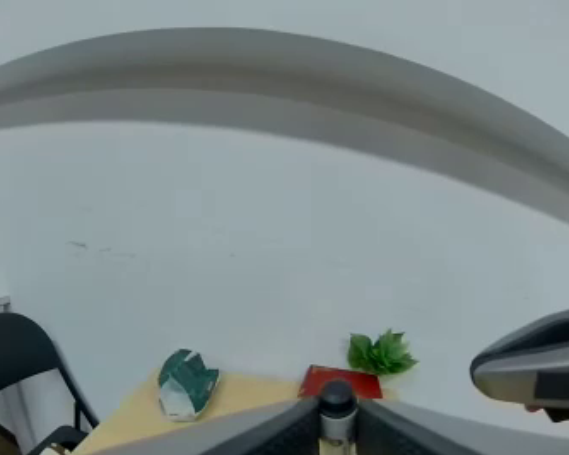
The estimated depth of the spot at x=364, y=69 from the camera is 51.6 cm.
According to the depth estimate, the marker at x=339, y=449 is 8.9 cm from the camera.
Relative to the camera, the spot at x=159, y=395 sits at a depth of 40.6 cm.
